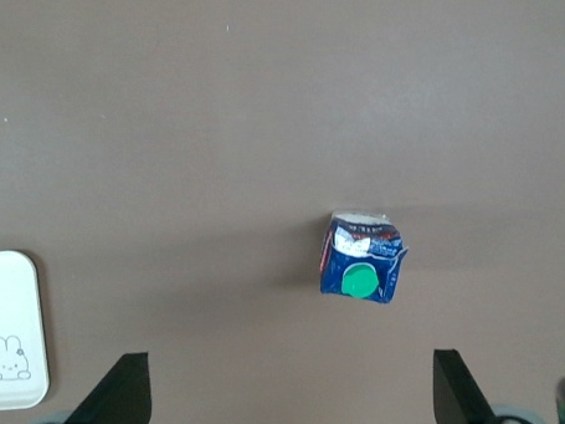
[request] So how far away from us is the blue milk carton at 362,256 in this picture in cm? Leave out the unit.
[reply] 44.1
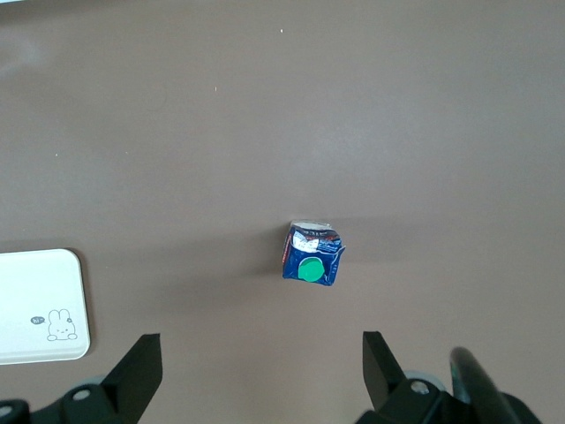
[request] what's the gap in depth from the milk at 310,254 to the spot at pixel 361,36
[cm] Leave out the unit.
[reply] 16.3
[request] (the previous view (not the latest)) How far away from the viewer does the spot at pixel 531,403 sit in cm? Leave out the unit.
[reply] 64.1
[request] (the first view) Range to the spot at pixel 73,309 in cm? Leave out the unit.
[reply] 69.6
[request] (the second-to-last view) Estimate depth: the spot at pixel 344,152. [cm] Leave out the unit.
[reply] 62.7
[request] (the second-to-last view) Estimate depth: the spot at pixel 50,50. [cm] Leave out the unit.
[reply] 65.4
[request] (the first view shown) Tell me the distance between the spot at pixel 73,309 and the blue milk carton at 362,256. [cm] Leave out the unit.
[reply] 45.1
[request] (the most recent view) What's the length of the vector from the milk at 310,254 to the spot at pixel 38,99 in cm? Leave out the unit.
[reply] 58.8
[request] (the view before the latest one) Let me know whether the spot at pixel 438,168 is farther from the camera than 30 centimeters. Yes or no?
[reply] yes
